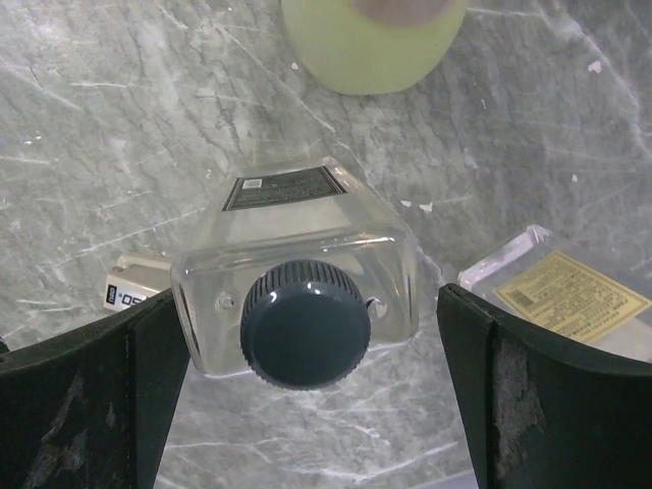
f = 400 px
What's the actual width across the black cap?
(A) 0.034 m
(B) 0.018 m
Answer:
A
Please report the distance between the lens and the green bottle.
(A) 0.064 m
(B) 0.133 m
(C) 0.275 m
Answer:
B
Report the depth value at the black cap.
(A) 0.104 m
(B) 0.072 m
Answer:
A
